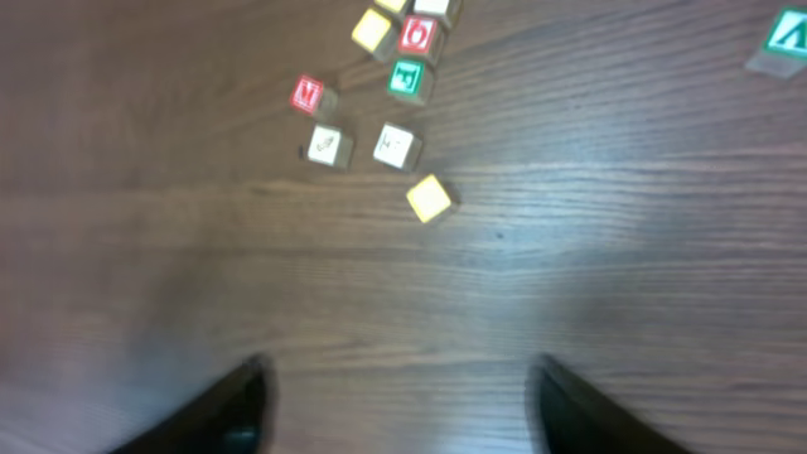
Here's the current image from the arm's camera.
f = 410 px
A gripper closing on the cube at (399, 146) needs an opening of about 3.9 cm.
